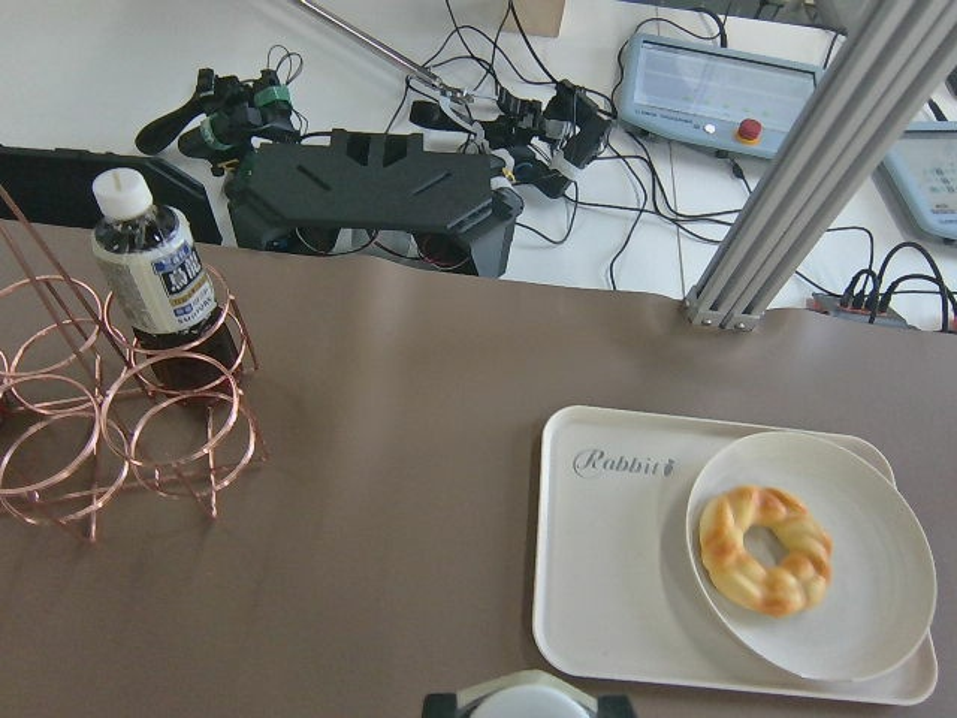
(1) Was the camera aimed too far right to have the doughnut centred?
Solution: no
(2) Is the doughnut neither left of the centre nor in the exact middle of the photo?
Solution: yes
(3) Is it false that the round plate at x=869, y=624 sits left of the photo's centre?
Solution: yes
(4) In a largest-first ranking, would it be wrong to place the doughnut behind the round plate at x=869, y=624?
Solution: no
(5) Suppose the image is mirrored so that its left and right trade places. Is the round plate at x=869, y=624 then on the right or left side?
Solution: left
